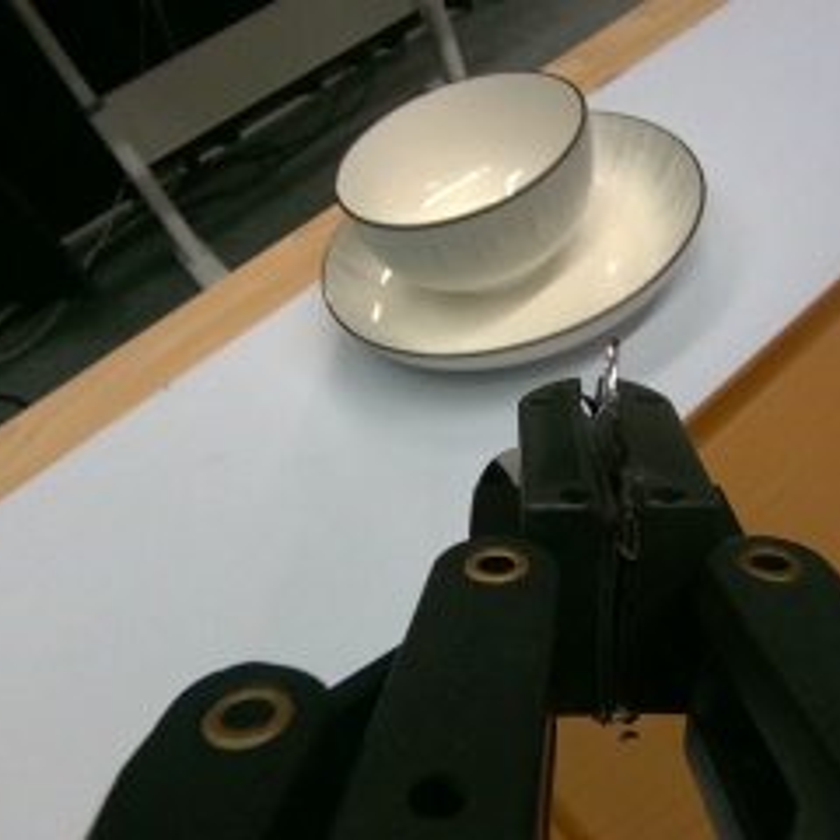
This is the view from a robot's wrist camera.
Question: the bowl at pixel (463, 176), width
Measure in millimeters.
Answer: 112

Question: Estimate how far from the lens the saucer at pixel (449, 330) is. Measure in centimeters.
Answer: 34.9

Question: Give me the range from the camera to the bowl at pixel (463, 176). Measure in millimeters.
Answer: 375

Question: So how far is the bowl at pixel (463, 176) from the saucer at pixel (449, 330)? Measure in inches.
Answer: 3.3

